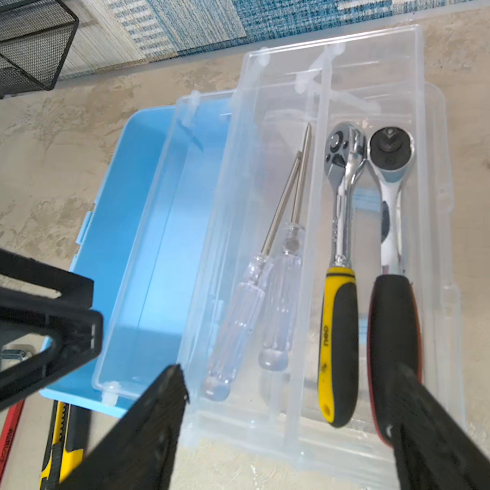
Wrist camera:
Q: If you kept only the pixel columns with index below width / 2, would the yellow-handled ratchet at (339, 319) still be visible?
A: no
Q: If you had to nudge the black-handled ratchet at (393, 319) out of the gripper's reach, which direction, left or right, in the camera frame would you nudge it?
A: right
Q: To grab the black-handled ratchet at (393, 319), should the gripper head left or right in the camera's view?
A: right
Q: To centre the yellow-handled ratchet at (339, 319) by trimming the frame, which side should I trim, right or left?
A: left
